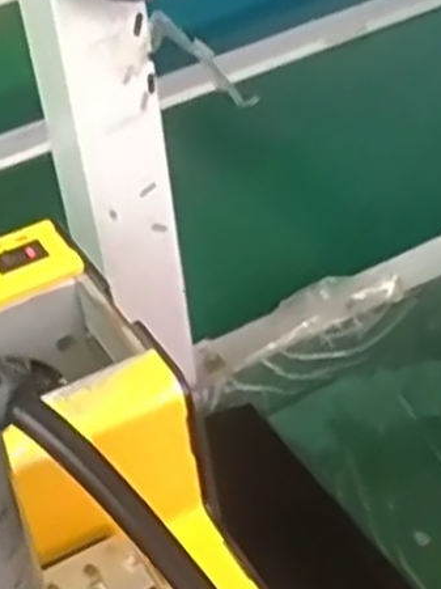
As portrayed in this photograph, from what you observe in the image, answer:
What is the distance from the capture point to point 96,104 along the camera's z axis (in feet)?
1.339

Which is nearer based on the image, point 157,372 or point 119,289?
point 157,372

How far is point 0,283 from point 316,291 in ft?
0.755

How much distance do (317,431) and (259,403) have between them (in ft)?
0.114

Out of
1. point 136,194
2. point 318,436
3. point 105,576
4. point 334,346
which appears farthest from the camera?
point 334,346

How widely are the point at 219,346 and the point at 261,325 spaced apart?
2.7 cm

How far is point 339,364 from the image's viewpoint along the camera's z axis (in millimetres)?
523

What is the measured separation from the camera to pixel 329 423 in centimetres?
49.4

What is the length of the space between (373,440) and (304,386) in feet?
0.167

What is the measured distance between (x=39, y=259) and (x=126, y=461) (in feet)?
0.329

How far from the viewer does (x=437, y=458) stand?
472 mm

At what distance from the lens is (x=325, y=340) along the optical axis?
537 mm

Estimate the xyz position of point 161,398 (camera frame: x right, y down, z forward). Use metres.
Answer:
(-0.020, 0.035, 0.324)

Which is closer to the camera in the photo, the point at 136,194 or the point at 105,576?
the point at 105,576

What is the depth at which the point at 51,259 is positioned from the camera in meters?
0.383

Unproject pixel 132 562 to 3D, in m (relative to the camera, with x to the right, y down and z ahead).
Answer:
(-0.029, 0.090, 0.315)

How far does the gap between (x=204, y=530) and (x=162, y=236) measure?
15.8 centimetres

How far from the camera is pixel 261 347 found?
544 millimetres

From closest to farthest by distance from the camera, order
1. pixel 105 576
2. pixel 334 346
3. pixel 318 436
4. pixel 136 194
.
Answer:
pixel 105 576 < pixel 136 194 < pixel 318 436 < pixel 334 346

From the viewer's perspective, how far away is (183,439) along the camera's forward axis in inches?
13.09

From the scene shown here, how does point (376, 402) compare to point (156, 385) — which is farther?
point (376, 402)

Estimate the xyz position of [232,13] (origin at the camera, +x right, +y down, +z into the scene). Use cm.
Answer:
(1.4, -34.9, 123.3)

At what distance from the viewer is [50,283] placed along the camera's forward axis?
377 mm
